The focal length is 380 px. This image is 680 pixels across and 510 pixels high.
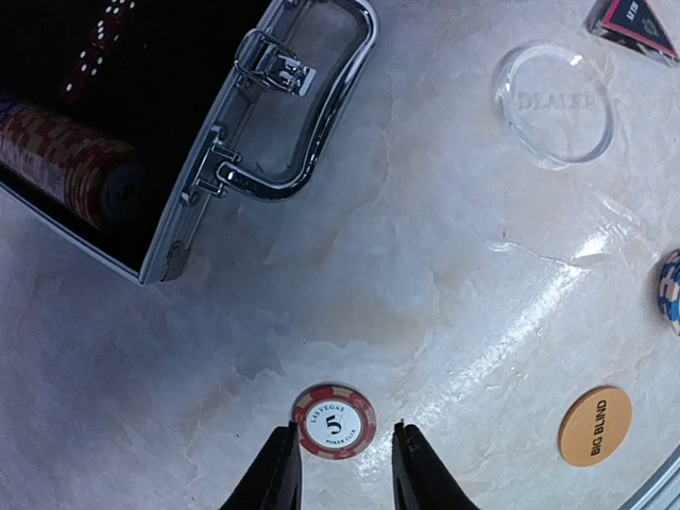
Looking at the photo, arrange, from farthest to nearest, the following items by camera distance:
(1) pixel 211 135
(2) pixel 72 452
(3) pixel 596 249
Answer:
(2) pixel 72 452 → (3) pixel 596 249 → (1) pixel 211 135

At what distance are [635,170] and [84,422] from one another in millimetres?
346

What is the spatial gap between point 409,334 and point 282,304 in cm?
5.8

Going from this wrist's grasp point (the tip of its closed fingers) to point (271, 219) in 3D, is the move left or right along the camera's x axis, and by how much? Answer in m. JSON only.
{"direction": "left", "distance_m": 0.032}

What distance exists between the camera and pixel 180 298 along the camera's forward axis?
169 millimetres

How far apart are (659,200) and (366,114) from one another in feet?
0.54

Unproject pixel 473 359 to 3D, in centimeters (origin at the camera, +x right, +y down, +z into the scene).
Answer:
(6.0, 4.8, 16.1)

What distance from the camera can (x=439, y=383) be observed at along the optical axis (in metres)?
0.16

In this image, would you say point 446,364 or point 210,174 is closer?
point 210,174

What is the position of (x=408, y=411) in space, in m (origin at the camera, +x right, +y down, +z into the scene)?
(0.031, 0.073, 0.164)

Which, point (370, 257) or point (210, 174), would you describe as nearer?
point (210, 174)

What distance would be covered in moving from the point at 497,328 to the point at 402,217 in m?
0.07

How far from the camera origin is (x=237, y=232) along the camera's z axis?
0.17m

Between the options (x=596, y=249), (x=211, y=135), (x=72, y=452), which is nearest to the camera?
(x=211, y=135)

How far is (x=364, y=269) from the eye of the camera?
16.3 centimetres

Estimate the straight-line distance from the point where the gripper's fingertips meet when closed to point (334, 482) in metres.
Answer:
0.10

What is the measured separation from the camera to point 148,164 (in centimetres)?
14.7

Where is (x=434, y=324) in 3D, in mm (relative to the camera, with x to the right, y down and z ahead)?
(41, 31, 162)

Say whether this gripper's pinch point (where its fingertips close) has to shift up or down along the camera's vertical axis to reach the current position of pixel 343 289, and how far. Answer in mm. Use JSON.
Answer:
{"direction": "up", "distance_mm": 36}

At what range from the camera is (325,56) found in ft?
0.52

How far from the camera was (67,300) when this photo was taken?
6.88 inches

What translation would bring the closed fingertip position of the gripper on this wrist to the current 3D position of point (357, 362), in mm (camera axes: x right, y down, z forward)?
(6, -3, 70)

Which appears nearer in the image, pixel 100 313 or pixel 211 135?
pixel 211 135

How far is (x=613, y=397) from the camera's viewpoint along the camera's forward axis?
6.02 inches

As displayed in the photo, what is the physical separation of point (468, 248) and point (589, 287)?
68mm

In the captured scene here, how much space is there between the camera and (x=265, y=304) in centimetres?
16.6

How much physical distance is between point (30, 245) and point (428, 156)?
23.4 cm
